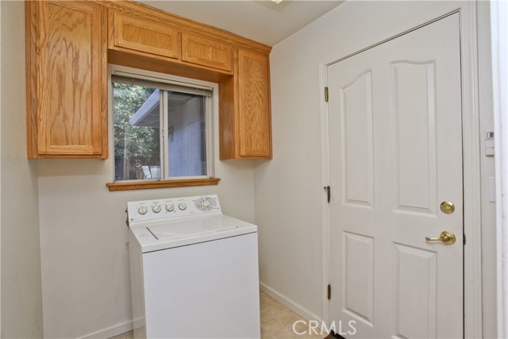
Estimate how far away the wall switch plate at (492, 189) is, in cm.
112.6
